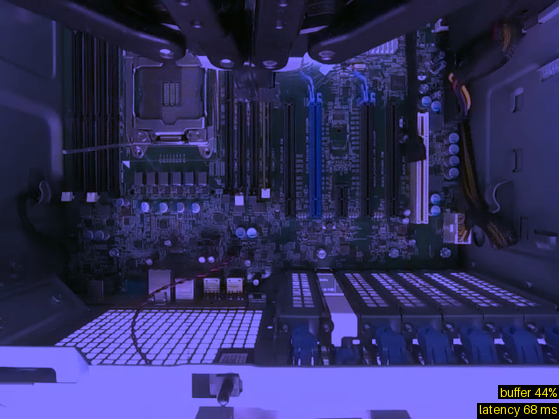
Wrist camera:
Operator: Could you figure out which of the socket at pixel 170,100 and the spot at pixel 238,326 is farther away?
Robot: socket at pixel 170,100
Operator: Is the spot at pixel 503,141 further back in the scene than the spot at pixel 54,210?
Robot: No
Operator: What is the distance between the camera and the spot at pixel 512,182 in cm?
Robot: 22.3
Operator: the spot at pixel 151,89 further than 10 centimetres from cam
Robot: Yes
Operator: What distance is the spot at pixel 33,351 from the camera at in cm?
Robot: 15.0
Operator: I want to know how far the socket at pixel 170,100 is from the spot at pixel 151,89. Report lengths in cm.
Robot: 1.9
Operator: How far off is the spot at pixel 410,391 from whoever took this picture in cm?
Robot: 13.0
